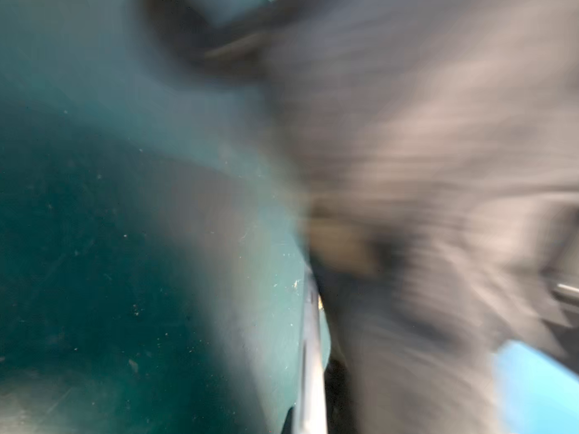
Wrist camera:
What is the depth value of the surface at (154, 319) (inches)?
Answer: About 5.8 inches.
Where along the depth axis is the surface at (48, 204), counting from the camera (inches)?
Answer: The depth is 4.7 inches.
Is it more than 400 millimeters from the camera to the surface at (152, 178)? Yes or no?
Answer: No
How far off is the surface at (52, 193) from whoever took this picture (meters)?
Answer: 0.121 meters, roughly.
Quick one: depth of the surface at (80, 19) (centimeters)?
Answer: About 13.8 centimeters from the camera.
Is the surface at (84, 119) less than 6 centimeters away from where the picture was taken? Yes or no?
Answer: No
